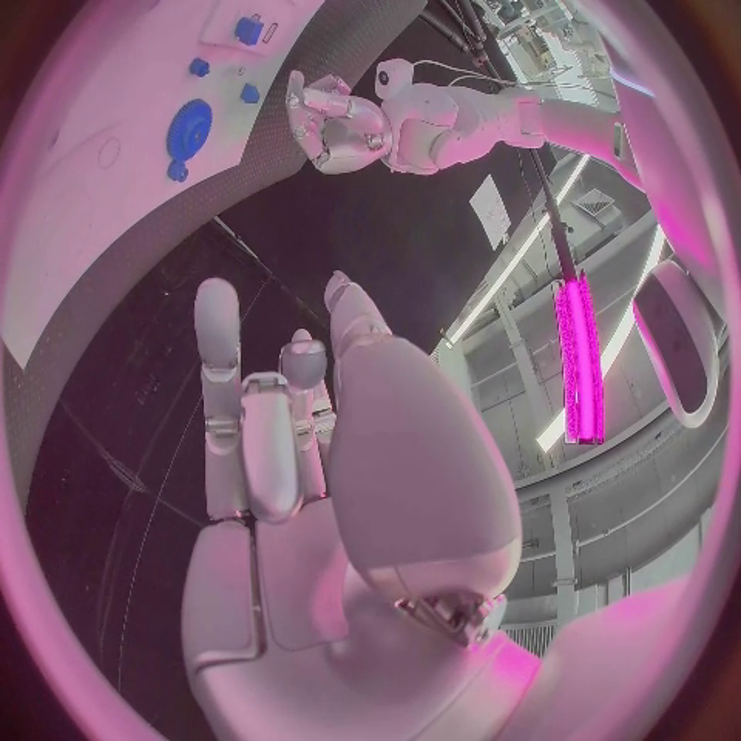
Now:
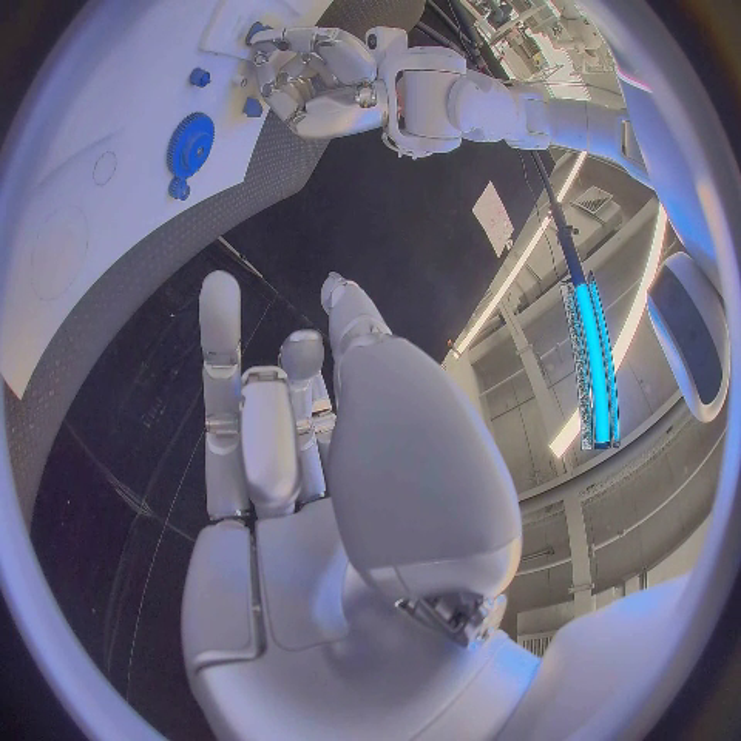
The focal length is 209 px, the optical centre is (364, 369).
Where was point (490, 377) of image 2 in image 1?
[482, 369]
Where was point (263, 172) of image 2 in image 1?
[259, 154]
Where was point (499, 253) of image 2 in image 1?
[494, 247]
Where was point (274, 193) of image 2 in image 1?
[270, 175]
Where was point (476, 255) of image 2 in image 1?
[472, 247]
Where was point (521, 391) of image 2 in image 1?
[512, 384]
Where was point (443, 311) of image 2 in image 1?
[436, 299]
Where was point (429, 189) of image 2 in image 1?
[427, 178]
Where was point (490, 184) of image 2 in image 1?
[488, 177]
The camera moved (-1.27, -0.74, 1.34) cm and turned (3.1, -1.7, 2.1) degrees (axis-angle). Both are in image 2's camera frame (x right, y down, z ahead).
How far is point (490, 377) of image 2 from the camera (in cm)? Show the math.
Same point in image 1: (482, 369)
Lens distortion: too large to triangulate
Estimated depth ≈ 270.1 cm
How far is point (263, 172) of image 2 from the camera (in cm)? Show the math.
Same point in image 1: (259, 154)
Lens distortion: too large to triangulate
Estimated depth ≈ 32.1 cm
